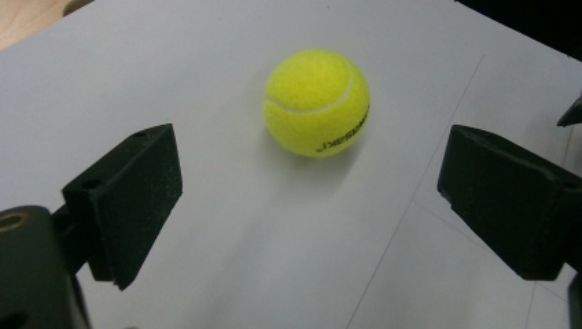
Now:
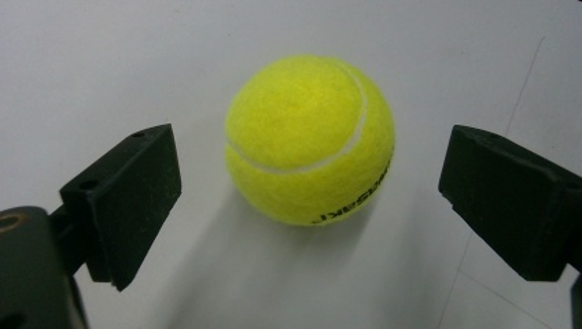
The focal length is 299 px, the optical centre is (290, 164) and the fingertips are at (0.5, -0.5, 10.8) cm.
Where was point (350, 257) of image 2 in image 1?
[337, 191]
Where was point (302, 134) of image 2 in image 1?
[315, 90]
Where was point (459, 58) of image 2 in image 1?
[423, 64]
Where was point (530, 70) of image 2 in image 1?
[473, 76]
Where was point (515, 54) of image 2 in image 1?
[463, 64]
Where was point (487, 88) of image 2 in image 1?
[442, 86]
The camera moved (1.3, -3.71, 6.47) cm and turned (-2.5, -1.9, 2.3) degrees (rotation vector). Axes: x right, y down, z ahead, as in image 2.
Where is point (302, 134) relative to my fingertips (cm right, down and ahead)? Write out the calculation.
Match in image 1: (315, 90)
Lens distortion: small
Corrected for the turn = (315, 90) rotated by (2.5, 1.9, -2.3) degrees = (322, 75)
Shift in y = 75 − 134 = -59 px
Pixels from centre = 75 − 164 = -89 px
Depth = (focal length × move down − pixels from centre × move ahead) ÷ shift = (299 × (-3.71) − (-89) × 6.47) ÷ (-59) = (-1109.29 − (-575.83)) ÷ (-59) = -533.46 ÷ (-59) = 9.0 cm
Right of the camera = (x − centre x) × depth ÷ focal length = (302 − 290) × 9.0 ÷ 299 = 0.4 cm
Down from the camera = (y − centre y) × depth ÷ focal length = (134 − 164) × 9.0 ÷ 299 = -0.9 cm
Offset = (right, down, depth) − fingertips = (0.4, -0.9, 9.0) − (0.5, -0.5, 10.8) = (-0.1, -0.4, -1.8) cm
Would closing now pinch that exact spot? yes
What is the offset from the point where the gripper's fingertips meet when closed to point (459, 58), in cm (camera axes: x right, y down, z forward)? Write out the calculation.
Match in image 1: (423, 64)
Lens distortion: small
Corrected for the turn = (423, 64) rotated by (2.5, 1.9, -2.3) degrees = (433, 42)
Shift in x = 433 − 459 = -26 px
Pixels from centre = 433 − 290 = 143 px
Depth = (focal length × move right − pixels from centre × move ahead) ÷ shift = (299 × 1.3 − 143 × 6.47) ÷ (-26) = (388.7 − 925.21) ÷ (-26) = -536.51 ÷ (-26) = 20.6 cm
Right of the camera = (x − centre x) × depth ÷ focal length = (459 − 290) × 20.6 ÷ 299 = 11.6 cm
Down from the camera = (y − centre y) × depth ÷ focal length = (58 − 164) × 20.6 ÷ 299 = -7.3 cm
Offset = (right, down, depth) − fingertips = (11.6, -7.3, 20.6) − (0.5, -0.5, 10.8) = (11.1, -6.8, 9.8) cm
Would closing now pinch that exact spot? no
